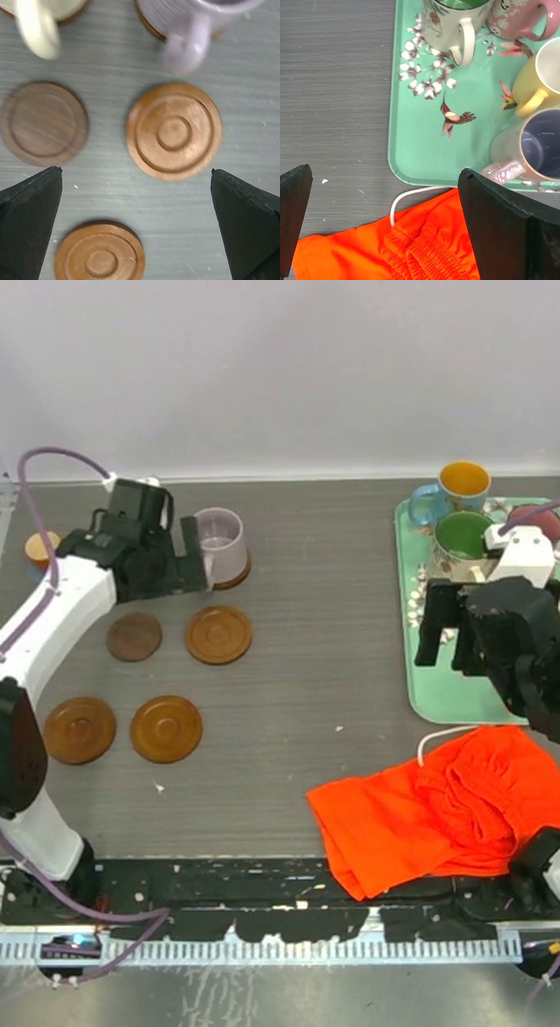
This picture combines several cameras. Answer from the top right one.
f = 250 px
With respect to the gripper, is the orange cloth at pixel 406,251 located on the left or on the right?
It's right for the orange cloth at pixel 406,251.
The orange cloth at pixel 406,251: how far in front of the fingers, along the direction the hand points?
That'd be 22 mm.
Is the separation between the teal tray at pixel 418,146 and the tool tip below 350 mm? Write 1 for yes and 0 for no.
1
